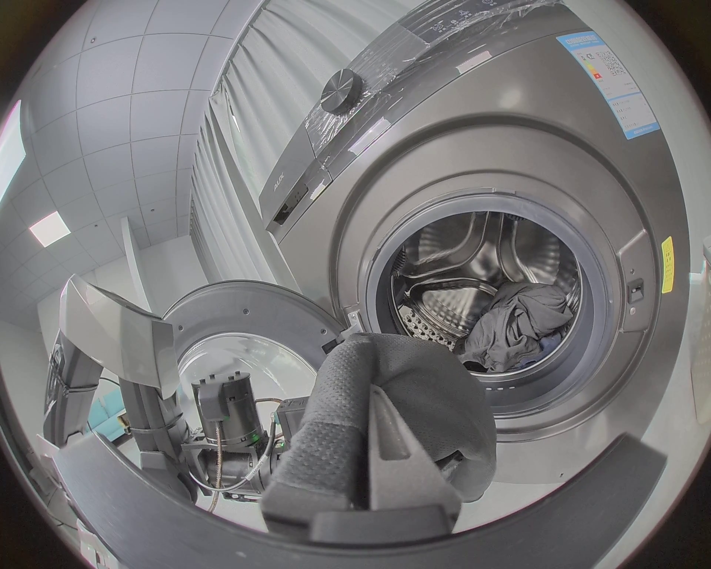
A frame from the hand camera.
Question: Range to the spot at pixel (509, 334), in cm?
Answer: about 26 centimetres

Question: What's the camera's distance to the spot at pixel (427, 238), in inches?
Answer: about 19 inches

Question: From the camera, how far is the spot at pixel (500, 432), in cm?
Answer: about 22 centimetres

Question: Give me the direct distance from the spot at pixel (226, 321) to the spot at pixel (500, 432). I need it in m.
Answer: about 0.49 metres

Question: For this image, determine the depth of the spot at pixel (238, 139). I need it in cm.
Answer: about 109 centimetres

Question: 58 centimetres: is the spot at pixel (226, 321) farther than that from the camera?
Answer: no

